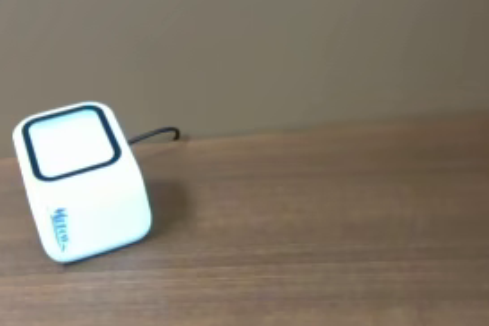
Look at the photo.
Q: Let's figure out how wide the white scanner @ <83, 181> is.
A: The white scanner @ <83, 181> is approximately 8.8 centimeters in width.
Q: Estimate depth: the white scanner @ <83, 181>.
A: Seen from the camera, the white scanner @ <83, 181> lies at a depth of 45.2 centimeters.
